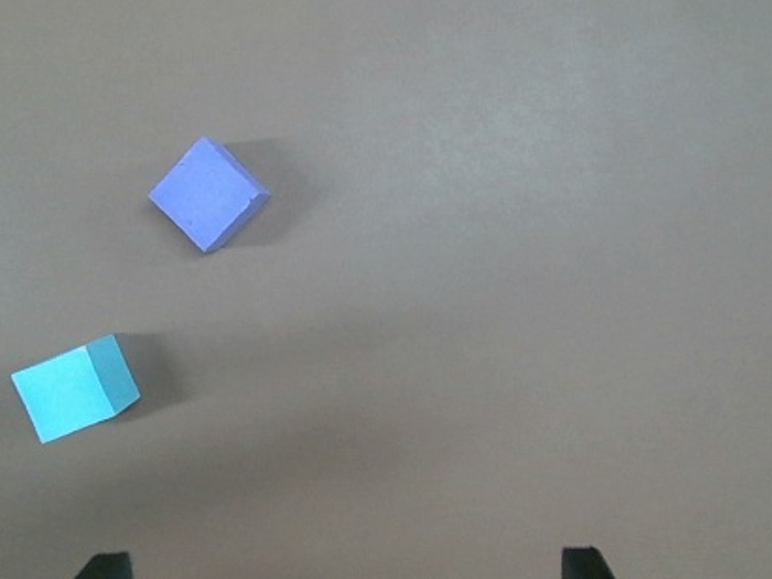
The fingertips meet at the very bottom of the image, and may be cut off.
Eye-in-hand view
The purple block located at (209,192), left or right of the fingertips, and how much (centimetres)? left 12.5 centimetres
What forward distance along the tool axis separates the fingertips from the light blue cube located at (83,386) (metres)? 0.379 metres
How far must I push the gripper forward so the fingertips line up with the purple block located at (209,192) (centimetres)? 38.6 centimetres
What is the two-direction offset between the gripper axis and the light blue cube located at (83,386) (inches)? left 8.8 inches / down 2.1 inches
